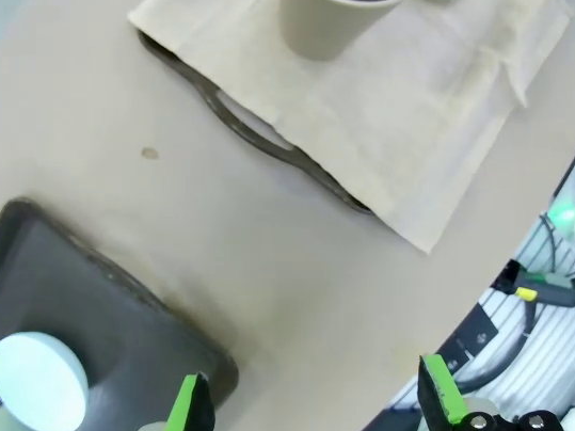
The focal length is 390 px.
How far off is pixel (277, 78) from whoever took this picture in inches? 12.9
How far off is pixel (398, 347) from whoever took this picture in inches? 15.0
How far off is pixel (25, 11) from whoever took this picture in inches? 11.9
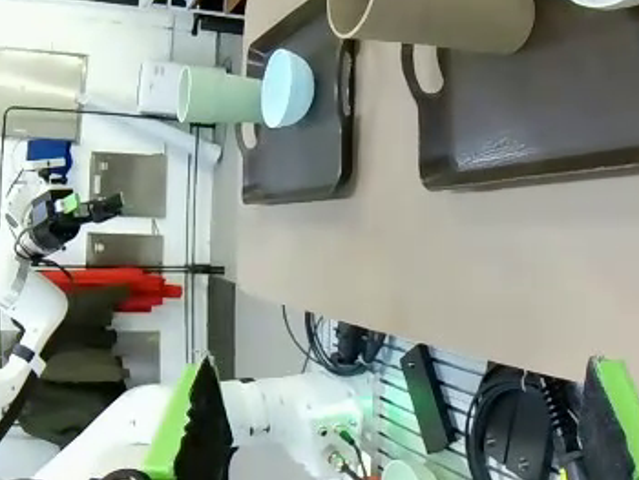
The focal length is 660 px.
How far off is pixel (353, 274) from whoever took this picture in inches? 33.0
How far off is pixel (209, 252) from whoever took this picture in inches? 184.7
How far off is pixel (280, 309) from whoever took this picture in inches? 141.3
